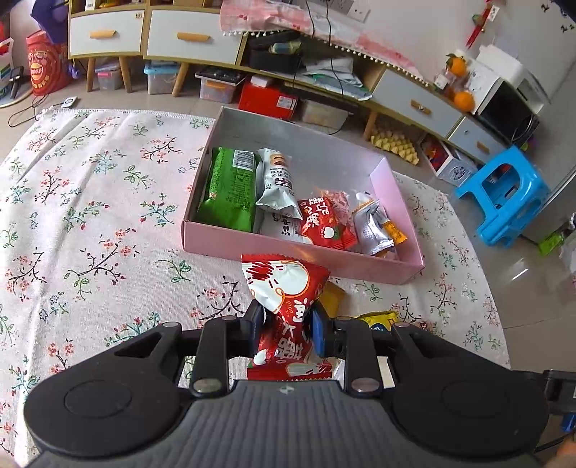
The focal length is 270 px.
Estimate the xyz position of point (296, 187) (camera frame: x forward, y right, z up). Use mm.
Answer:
(325, 13, 71)

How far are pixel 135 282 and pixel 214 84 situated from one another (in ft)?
3.17

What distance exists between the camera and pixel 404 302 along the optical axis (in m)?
0.28

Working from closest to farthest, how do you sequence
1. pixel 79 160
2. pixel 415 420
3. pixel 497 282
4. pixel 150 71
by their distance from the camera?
pixel 415 420, pixel 79 160, pixel 150 71, pixel 497 282

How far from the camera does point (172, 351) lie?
0.250 ft

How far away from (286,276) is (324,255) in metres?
0.11

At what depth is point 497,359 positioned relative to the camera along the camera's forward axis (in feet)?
0.90

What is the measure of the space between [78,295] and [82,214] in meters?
0.09

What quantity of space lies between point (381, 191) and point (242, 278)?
0.800 feet

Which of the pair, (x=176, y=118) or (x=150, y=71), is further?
(x=150, y=71)

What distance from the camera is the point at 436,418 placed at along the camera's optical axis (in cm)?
4.4

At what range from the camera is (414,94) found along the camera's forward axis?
889mm

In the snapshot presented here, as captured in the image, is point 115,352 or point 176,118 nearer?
point 115,352

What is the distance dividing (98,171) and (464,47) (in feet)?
5.08

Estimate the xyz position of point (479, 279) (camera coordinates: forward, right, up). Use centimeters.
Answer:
(35.8, 32.1, -5.8)

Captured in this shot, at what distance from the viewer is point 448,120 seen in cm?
97.3

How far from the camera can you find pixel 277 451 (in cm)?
4.1

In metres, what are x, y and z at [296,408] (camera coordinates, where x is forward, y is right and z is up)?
(0.054, 0.002, -0.038)

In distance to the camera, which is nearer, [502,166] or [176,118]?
[176,118]

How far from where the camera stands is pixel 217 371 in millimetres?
66

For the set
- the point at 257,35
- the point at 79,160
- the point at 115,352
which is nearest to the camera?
the point at 115,352

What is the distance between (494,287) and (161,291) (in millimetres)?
1251

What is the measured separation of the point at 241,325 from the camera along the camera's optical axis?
0.342 feet
